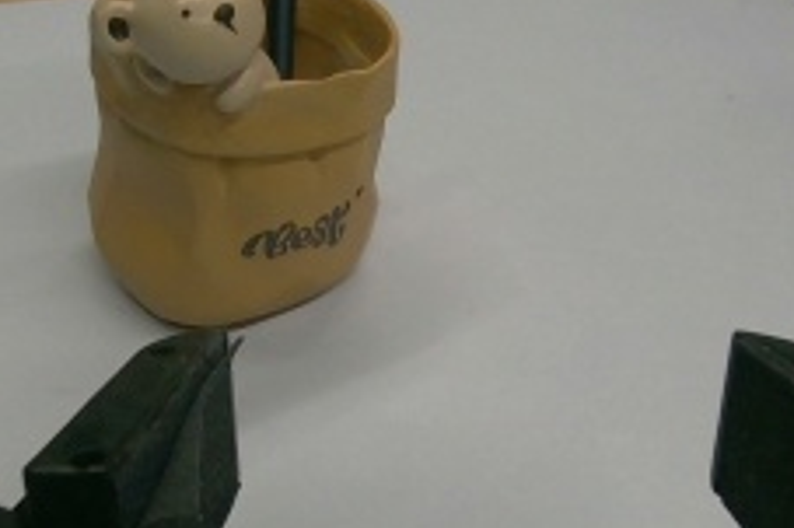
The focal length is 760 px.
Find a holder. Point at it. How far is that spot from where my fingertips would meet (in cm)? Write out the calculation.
Where the fingertips would meet: pixel (467, 397), depth ≈ 11.4 cm
Holder: pixel (239, 190), depth ≈ 18.9 cm
Ahead = object depth - fingertip depth = 18.9 - 11.4 = 7.5 cm
Right of the fingertips ≈ -5.0 cm
Down from the fingertips ≈ -4.6 cm
Total distance = sqrt(ahead^2 + right^2 + down^2) = sqrt(7.5^2 + (-5.0)^2 + (-4.6)^2) = 10.1 cm
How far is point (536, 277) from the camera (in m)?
0.267
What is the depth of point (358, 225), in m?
0.228
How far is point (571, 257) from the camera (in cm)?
27.9
